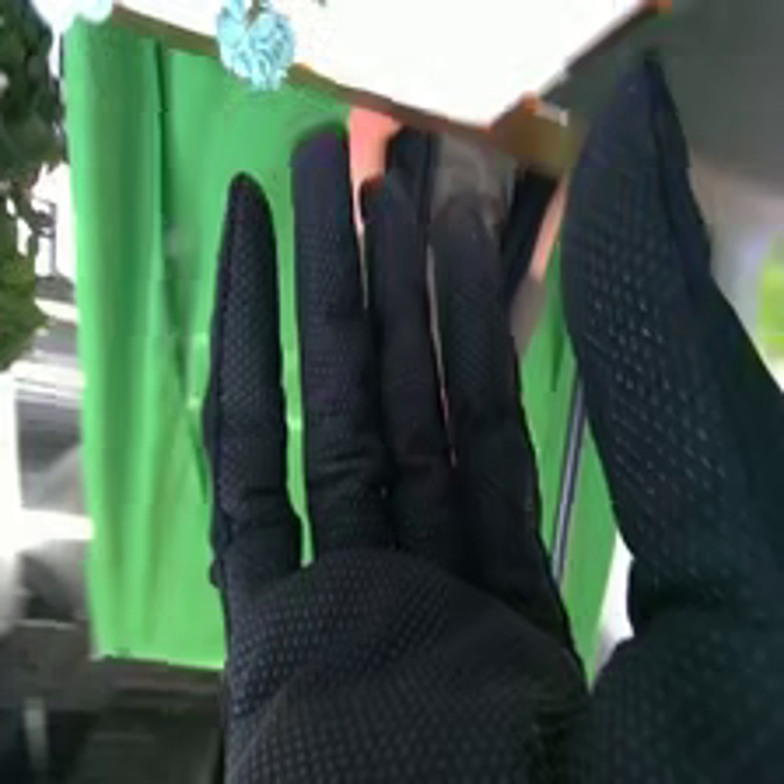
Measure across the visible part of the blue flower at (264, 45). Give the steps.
Physical size ≈ 4.1 cm
Edge pixels: (218, 45), (292, 45)
Size in pixels = 292 - 218 = 74 px
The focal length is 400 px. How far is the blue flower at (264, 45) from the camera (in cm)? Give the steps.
Depth = focal length * physical size / size in pixels = 400 * 4.1 / 74 = 22.2 cm
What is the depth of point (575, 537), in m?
1.53
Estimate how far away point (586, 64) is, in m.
0.21
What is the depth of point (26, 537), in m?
2.93
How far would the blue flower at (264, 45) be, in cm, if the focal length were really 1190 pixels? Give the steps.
Depth = focal length * physical size / size in pixels = 1190 * 4.1 / 74 = 65.9 cm
